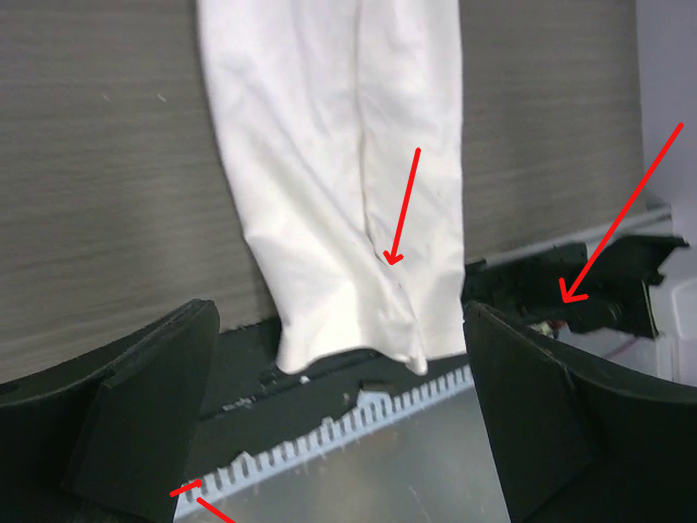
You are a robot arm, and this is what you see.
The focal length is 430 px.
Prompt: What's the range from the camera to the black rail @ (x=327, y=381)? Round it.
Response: Around 0.37 m.

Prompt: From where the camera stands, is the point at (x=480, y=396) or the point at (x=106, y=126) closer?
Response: The point at (x=480, y=396).

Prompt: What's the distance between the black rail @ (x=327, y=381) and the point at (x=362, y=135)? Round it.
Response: Around 0.21 m.

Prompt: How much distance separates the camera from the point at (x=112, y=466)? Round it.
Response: Around 0.08 m.

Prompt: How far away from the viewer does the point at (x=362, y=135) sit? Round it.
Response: Around 0.37 m.

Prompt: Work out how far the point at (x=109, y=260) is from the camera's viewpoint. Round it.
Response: Around 0.29 m.

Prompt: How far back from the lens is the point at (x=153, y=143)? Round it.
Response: Around 0.29 m.

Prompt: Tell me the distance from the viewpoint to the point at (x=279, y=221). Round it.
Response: Around 0.34 m.

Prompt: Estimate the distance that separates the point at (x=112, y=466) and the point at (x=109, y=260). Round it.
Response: Around 0.23 m.

